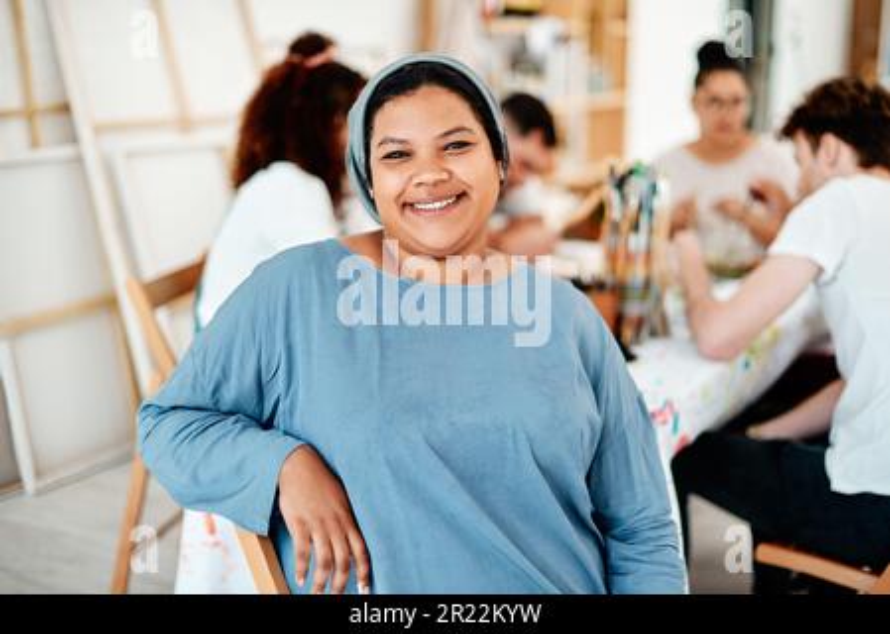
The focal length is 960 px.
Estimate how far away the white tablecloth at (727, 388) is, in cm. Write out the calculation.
Opposite edges: (645, 404), (827, 333)
Actual size ≈ 32.7 cm
Size in the image = √((827 - 645)² + (404 - 333)²) = 195 px
Depth = focal length × actual size / size in the image = 960 × 32.7 / 195 = 161.0 cm
